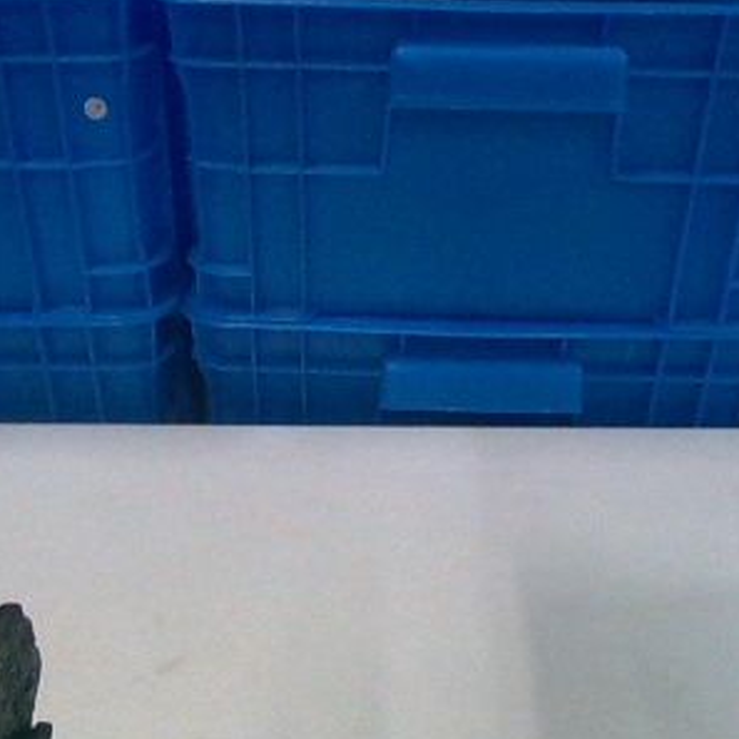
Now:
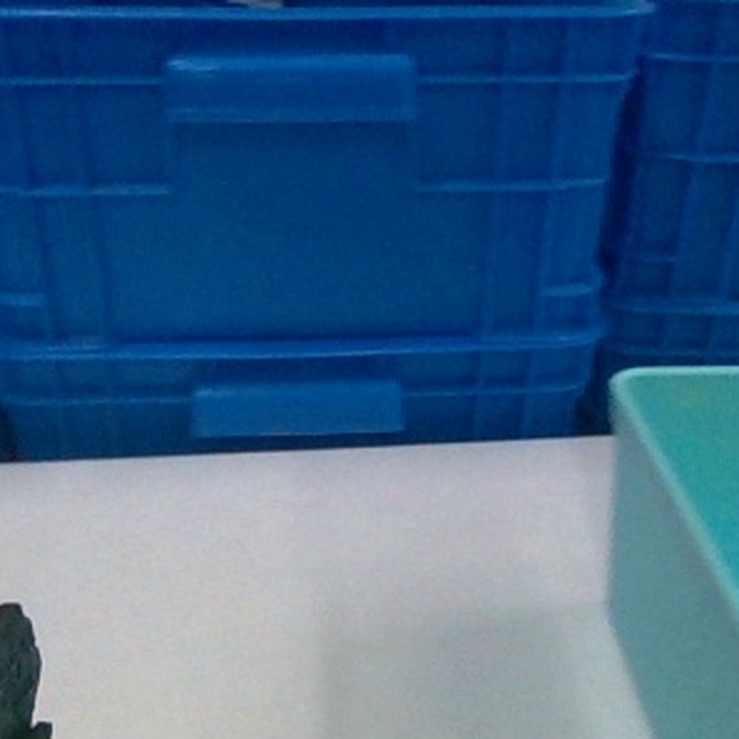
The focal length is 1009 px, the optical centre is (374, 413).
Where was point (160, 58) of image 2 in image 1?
[384, 46]
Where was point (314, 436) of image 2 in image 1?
[492, 415]
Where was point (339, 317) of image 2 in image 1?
[527, 300]
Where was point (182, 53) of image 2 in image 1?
[407, 42]
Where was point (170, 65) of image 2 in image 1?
[395, 53]
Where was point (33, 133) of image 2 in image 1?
[258, 113]
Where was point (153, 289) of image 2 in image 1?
[353, 266]
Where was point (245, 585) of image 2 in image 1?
[441, 549]
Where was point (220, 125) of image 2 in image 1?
[434, 111]
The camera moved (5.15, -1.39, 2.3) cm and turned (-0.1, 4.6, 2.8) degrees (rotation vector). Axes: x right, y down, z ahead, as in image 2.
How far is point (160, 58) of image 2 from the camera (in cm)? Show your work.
Same point in image 1: (384, 46)
Lens distortion: small
Corrected for the turn = (384, 46) rotated by (0.1, -4.6, -2.8) degrees = (285, 45)
Shift in x = 285 - 160 = 125 px
Pixels from centre = 285 - 374 = -89 px
Depth = (focal length * move right - pixels from centre * move ahead) / shift = (1009 * 5.15 - (-89) * 2.3) / 125 = (5196.35 - (-204.7)) / 125 = 5401.05 / 125 = 43.2 cm
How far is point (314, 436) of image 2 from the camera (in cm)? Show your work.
Same point in image 1: (492, 415)
Lens distortion: small
Corrected for the turn = (492, 415) rotated by (0.1, -4.6, -2.8) degrees = (410, 409)
Shift in x = 410 - 314 = 96 px
Pixels from centre = 410 - 374 = 36 px
Depth = (focal length * move right - pixels from centre * move ahead) / shift = (1009 * 5.15 - 36 * 2.3) / 96 = (5196.35 - 82.8) / 96 = 5113.55 / 96 = 53.3 cm
